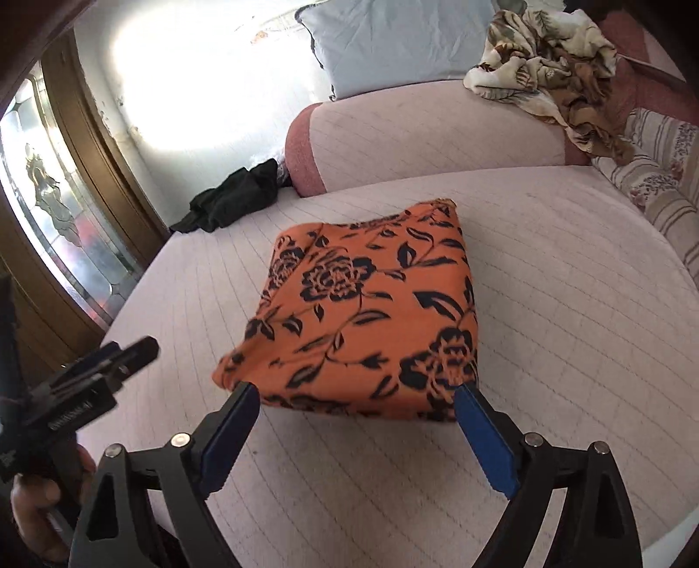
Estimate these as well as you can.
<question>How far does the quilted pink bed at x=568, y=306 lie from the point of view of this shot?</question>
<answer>Approximately 25.7 cm</answer>
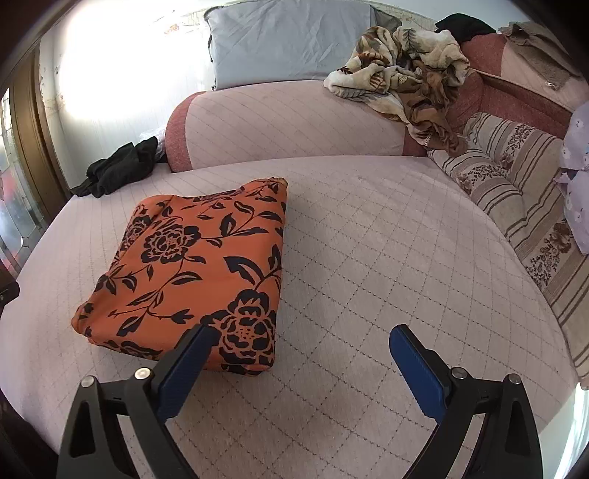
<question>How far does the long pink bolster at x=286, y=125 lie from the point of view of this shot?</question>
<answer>Approximately 56.0 cm</answer>
